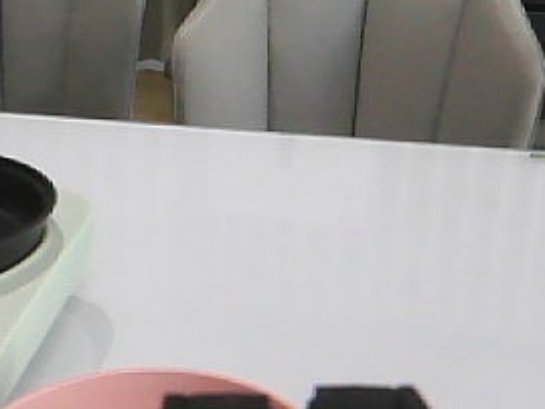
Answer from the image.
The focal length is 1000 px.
Question: What depth does the camera see pixel <49, 61> at, in m? No need to be exact. Format: JSON
Answer: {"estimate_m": 1.8}

Question: Who is nearer to the camera, pixel <288, 193> or pixel <517, 39>? Format: JSON
Answer: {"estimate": "pixel <288, 193>"}

Question: Distance between pixel <515, 108> and pixel <84, 246> please
(in m) No need to be exact. Format: JSON
Answer: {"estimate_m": 0.8}

Question: How far does pixel <509, 144> lie from the point of view of this shot, in m? No need to be exact. Format: JSON
Answer: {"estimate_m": 1.2}

Question: Pixel <112, 286> and pixel <515, 108>: which is further from the camera? Format: JSON
Answer: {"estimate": "pixel <515, 108>"}

